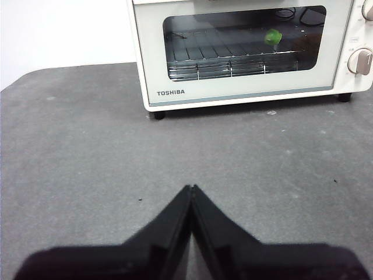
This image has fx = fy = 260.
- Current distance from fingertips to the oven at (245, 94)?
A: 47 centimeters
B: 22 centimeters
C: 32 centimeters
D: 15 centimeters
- C
